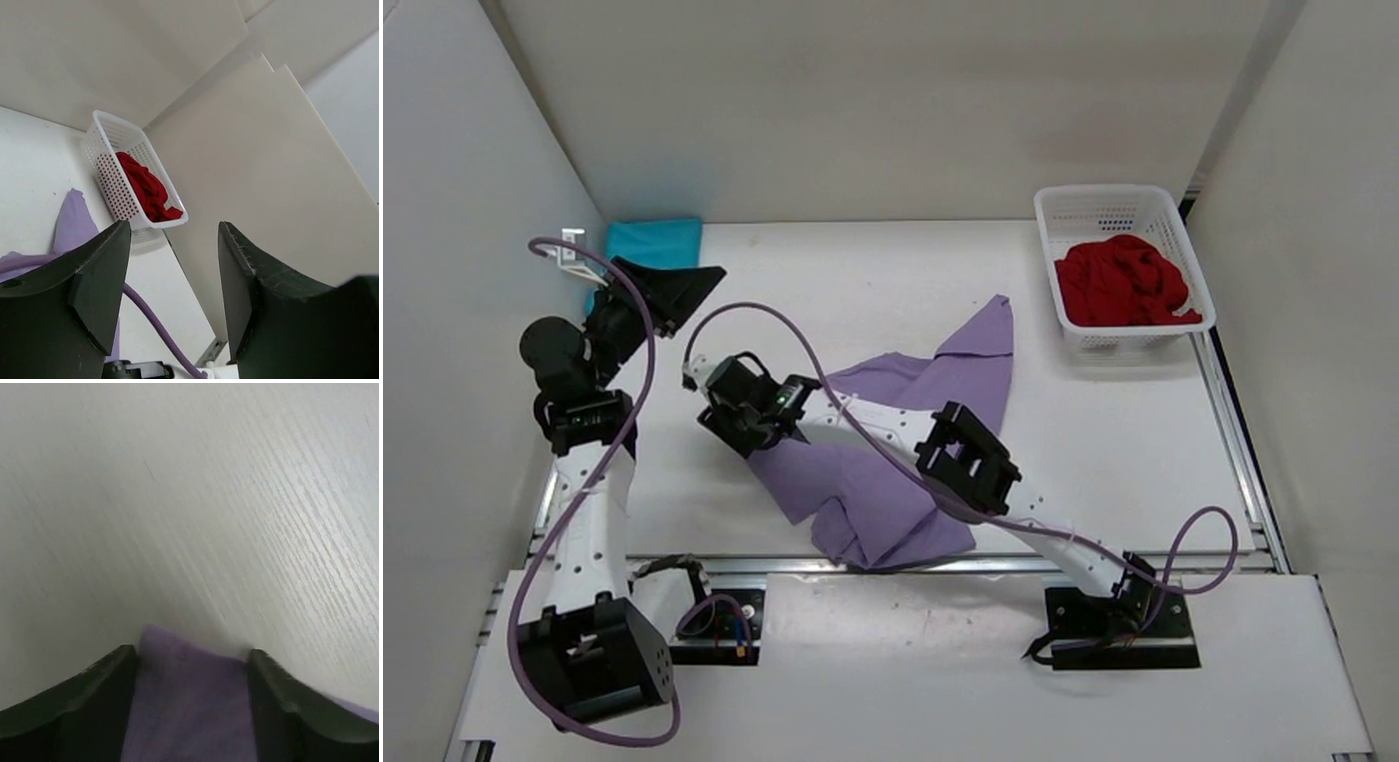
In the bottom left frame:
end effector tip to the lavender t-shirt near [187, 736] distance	34 mm
